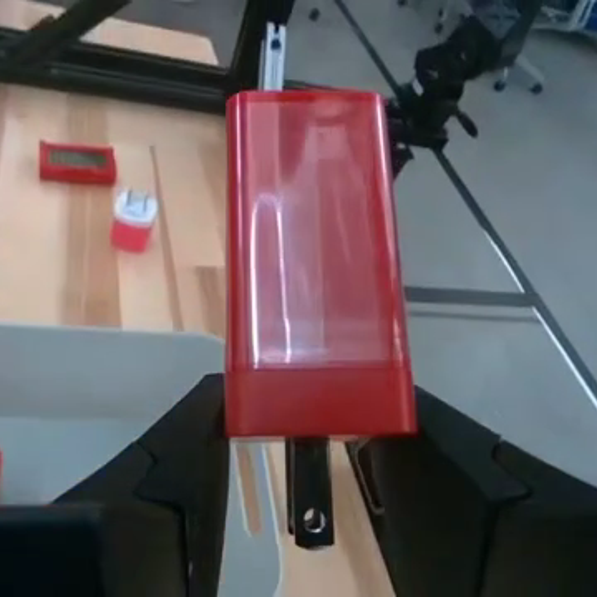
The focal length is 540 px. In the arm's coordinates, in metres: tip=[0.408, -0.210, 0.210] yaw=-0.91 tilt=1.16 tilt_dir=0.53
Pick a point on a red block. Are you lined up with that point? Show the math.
Red block: pixel (314, 264)
Spot straight below the gripper: (305, 397)
Gap right in the picture ~ -0.012 m
Gap up in the picture ~ -0.003 m
Picture right, in the arm's axes = (cos(yaw), sin(yaw)) = (cos(-0.91), sin(-0.91)) = (0.614, -0.790)
Picture up, in the arm's axes = (-sin(yaw), cos(yaw)) = (0.790, 0.614)
Move = gap right * picture right + gap up * picture up = -0.012 * (0.614, -0.790) + (-0.003) * (0.790, 0.614) = (-0.010, 0.008) m
New position = tip + move = (0.408, -0.210) + (-0.010, 0.008) = (0.398, -0.202) m
Distance to move = sqrt((-0.010)**2 + 0.008**2) = 0.013 m
Lined up (within 0.02 m)? 0.013 < 0.02, so yes
